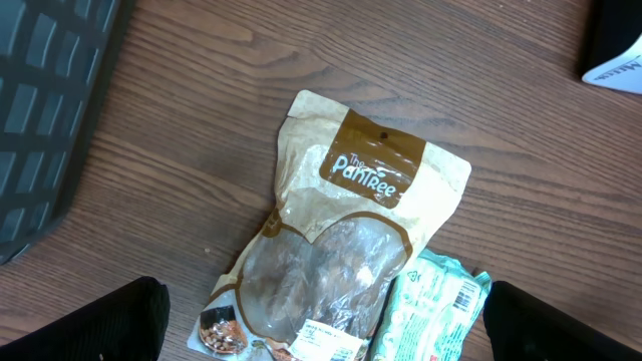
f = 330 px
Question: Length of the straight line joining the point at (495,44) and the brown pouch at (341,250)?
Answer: about 222 mm

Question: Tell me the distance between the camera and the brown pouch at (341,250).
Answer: about 247 mm

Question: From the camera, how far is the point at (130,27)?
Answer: about 259 mm

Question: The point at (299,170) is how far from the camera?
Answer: about 247 mm

